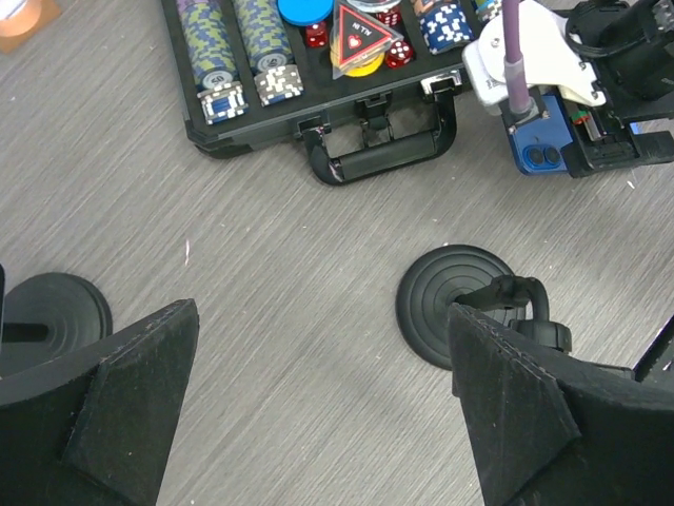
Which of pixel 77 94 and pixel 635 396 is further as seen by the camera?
pixel 77 94

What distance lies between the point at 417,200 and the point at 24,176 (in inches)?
15.50

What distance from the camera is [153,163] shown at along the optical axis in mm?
449

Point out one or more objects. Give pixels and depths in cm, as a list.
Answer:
- red triangular marker [358, 32]: 40.5 cm

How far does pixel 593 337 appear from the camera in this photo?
405 mm

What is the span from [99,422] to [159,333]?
0.105 ft

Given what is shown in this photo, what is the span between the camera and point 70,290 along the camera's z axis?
41.3 cm

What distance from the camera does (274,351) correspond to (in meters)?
0.412

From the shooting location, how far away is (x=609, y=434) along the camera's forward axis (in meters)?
0.065

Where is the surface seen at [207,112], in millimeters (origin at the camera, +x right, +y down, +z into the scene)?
(-112, -123, 394)

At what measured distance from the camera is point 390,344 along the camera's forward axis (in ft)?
1.345

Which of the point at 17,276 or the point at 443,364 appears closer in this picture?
the point at 443,364

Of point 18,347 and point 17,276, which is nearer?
point 18,347

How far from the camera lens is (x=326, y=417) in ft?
1.313

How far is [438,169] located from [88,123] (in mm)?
356

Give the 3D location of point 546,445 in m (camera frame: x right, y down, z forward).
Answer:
(0.038, 0.035, 0.083)

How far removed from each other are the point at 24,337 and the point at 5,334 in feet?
0.076

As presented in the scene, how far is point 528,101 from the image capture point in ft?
0.840
